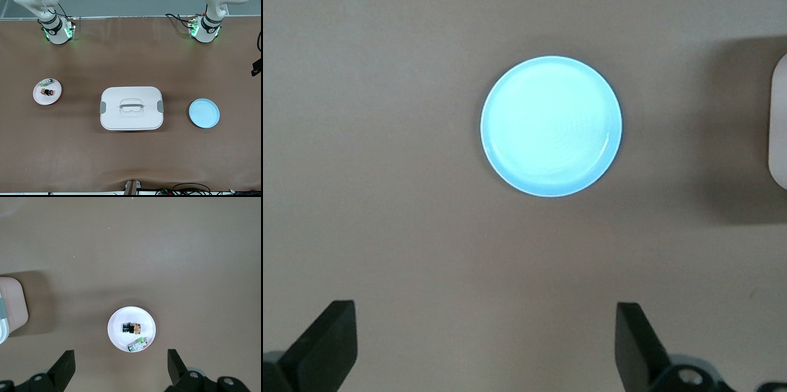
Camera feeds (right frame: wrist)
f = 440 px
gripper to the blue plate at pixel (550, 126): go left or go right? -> right
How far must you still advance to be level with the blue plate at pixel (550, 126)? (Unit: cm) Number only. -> 43.6
